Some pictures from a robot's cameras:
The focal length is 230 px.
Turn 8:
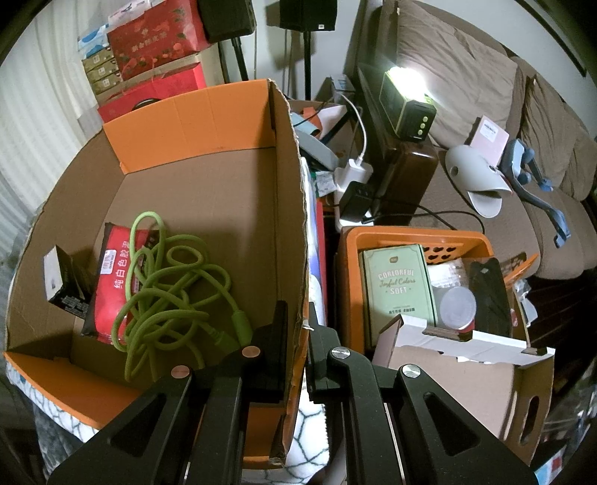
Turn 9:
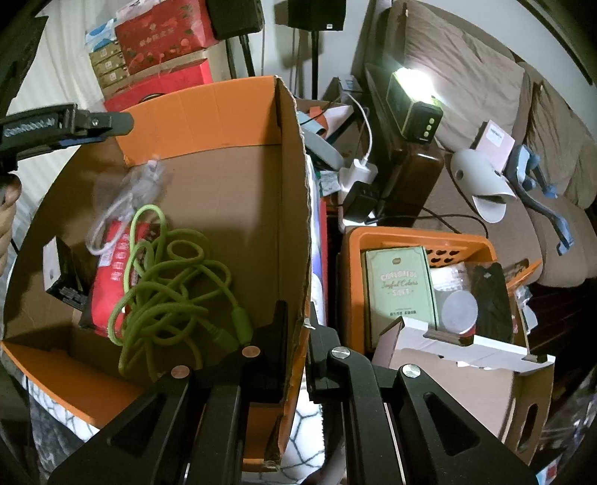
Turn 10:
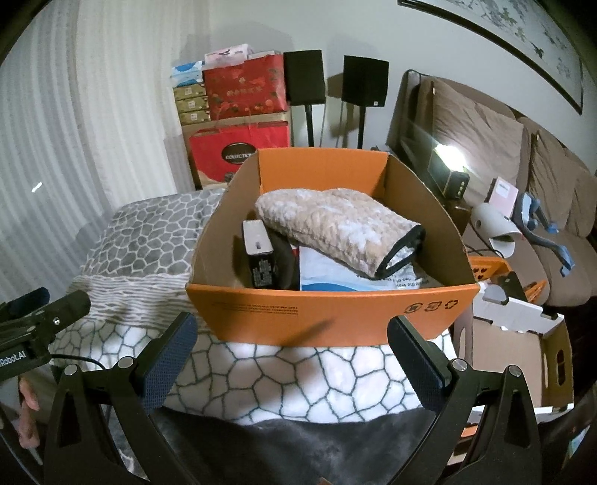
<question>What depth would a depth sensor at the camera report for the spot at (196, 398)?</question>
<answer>Roughly 17.2 cm.</answer>
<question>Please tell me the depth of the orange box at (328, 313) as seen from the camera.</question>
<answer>Roughly 16.5 cm.</answer>
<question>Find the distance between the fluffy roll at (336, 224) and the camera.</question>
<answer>Roughly 21.3 cm.</answer>
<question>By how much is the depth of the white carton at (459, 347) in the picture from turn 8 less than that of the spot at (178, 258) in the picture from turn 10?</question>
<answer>15.0 cm.</answer>
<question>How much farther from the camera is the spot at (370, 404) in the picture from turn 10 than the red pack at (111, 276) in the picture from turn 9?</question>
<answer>3.2 cm.</answer>
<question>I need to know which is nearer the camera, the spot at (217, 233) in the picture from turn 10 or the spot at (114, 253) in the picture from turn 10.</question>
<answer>The spot at (217, 233) in the picture from turn 10.</answer>
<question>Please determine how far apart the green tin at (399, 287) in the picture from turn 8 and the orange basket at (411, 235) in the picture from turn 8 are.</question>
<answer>Roughly 8.3 cm.</answer>
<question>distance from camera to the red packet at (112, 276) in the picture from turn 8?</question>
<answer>Roughly 13.9 cm.</answer>
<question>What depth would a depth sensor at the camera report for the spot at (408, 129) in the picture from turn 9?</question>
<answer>Roughly 30.9 cm.</answer>
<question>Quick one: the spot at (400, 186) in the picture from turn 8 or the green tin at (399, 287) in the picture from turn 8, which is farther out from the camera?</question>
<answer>The spot at (400, 186) in the picture from turn 8.</answer>
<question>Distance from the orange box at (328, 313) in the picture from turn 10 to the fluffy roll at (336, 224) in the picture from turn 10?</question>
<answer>Roughly 8.7 cm.</answer>
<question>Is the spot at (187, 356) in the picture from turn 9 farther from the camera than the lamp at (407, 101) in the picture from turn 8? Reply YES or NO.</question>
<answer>NO.</answer>
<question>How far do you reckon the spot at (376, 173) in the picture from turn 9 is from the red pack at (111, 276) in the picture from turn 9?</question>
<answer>Roughly 44.3 cm.</answer>
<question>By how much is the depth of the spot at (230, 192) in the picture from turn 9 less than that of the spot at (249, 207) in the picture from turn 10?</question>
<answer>11.8 cm.</answer>
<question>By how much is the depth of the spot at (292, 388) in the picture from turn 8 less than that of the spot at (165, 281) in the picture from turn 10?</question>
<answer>21.3 cm.</answer>
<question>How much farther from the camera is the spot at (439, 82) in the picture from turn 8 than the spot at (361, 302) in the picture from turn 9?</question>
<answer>20.9 cm.</answer>
